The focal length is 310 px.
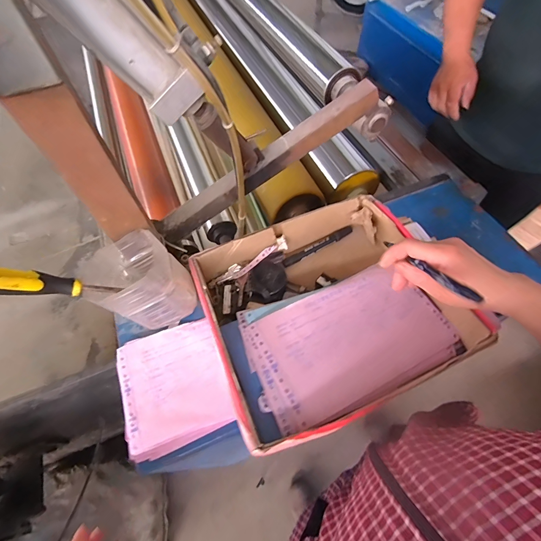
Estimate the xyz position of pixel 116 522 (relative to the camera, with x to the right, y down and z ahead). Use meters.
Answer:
(-0.470, 0.768, 0.934)

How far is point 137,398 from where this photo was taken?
0.391 meters

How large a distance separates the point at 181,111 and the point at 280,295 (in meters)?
0.266

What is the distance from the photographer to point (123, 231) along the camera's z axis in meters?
0.377

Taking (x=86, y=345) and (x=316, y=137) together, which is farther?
(x=86, y=345)

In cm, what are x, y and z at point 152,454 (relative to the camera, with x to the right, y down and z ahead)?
(-13.9, 21.7, 36.1)

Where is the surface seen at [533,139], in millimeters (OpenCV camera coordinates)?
(634, -315, 739)

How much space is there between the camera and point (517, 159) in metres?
0.767

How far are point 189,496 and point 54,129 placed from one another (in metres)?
1.222

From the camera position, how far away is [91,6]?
0.233m

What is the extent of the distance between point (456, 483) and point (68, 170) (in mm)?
409

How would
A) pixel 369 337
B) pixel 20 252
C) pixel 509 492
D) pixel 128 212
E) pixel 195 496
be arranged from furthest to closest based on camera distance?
pixel 20 252, pixel 195 496, pixel 369 337, pixel 128 212, pixel 509 492

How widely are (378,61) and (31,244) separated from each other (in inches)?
91.23

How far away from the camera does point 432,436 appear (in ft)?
0.902

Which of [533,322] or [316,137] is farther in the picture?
[316,137]

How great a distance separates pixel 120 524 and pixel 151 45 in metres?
1.235

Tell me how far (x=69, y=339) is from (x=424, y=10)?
8.351ft

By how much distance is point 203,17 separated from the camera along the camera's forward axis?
3.945 feet

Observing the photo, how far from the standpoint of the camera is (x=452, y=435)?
270mm

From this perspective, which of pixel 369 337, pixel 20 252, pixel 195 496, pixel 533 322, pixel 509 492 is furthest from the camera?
pixel 20 252

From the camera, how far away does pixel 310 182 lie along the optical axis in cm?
70.1

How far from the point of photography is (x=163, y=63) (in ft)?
0.922

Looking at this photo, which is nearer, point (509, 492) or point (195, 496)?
point (509, 492)
